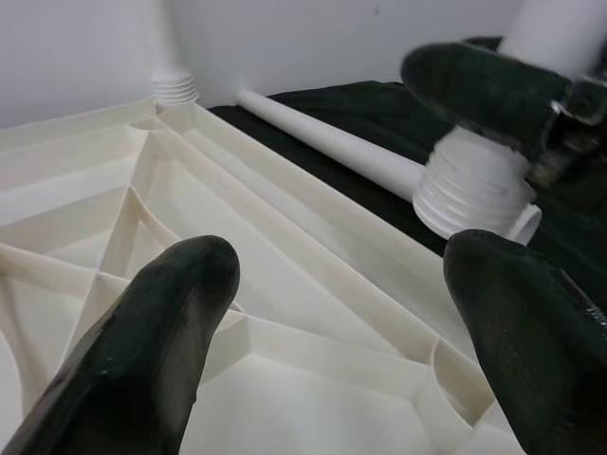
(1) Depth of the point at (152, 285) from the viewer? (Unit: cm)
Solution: 6.9 centimeters
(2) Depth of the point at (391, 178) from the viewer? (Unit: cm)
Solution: 31.9 centimeters
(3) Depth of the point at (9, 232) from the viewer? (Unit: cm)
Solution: 25.9 centimeters
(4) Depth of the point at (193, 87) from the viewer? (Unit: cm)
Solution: 43.7 centimeters
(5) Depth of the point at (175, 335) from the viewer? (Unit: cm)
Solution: 6.3 centimeters
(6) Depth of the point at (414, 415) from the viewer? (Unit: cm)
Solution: 17.5 centimeters
